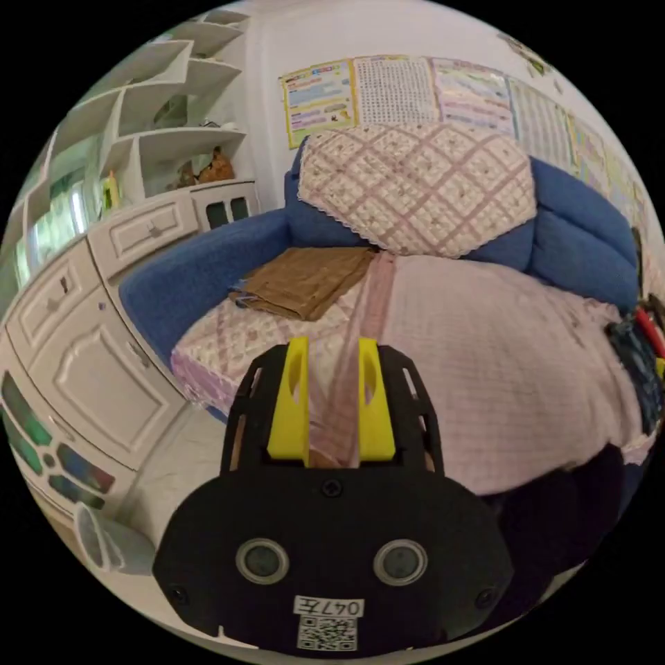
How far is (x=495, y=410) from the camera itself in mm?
328

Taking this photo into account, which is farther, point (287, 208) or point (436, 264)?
point (287, 208)

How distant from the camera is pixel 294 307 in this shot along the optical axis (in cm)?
65.6

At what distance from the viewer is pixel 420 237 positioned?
0.881 m

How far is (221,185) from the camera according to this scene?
3.388 ft

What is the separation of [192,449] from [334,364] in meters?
1.407

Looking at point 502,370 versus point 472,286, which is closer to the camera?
point 502,370

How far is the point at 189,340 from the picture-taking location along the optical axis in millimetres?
616

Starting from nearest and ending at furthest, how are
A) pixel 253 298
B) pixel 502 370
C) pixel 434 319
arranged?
pixel 502 370 → pixel 434 319 → pixel 253 298

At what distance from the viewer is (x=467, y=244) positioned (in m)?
0.806

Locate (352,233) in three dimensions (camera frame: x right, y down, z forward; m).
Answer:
(0.086, -0.585, 0.991)

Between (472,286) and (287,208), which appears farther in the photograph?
(287,208)

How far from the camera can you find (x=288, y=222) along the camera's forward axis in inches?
43.36

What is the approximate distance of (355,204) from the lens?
0.905 m

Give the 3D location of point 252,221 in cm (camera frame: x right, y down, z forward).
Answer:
(-49.5, -68.0, 94.2)

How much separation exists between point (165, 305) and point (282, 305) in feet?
1.526

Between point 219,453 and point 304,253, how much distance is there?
142.3cm

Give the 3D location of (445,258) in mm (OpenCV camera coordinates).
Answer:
(572, -423, 885)

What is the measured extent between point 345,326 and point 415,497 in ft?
1.854

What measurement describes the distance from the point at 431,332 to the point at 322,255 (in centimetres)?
74.2

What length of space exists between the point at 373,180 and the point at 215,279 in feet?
3.136

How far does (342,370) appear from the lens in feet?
1.575

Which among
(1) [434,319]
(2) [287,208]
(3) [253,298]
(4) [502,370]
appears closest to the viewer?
(4) [502,370]
